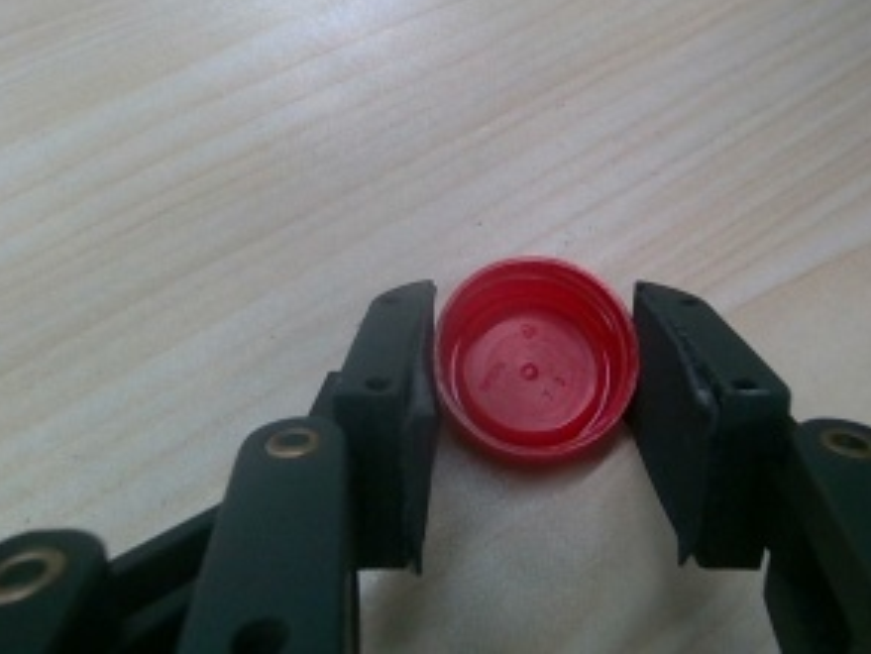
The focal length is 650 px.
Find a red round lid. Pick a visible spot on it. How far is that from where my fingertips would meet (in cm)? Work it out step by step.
Where the fingertips would meet: at (528, 340), depth ≈ 11.4 cm
Red round lid: at (536, 349), depth ≈ 9.6 cm
Ahead = object depth - fingertip depth = 9.6 - 11.4 = -1.8 cm
Right of the fingertips ≈ 0.0 cm
Down from the fingertips ≈ 0.0 cm
Straight-line distance = sqrt(ahead^2 + right^2 + down^2) = sqrt((-1.8)^2 + 0.0^2 + 0.0^2) = 1.8 cm
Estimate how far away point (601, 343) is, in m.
0.096
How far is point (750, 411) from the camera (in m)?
0.070
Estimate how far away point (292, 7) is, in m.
0.153
